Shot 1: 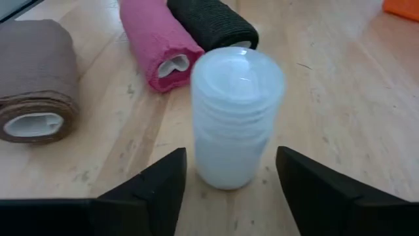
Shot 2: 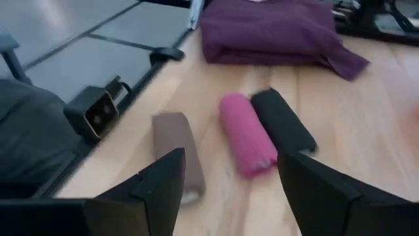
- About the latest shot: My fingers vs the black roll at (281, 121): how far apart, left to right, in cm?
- Something like 7 centimetres right.
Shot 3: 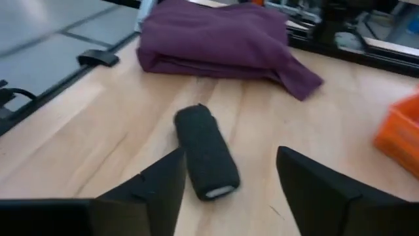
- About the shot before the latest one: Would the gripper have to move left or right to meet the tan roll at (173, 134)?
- From what I can see, left.
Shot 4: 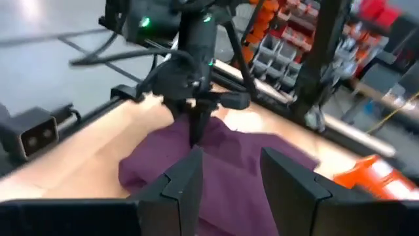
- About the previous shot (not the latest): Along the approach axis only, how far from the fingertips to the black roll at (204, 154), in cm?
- Roughly 8 centimetres ahead of the tips.
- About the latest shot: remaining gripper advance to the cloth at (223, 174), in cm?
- Around 16 centimetres forward.
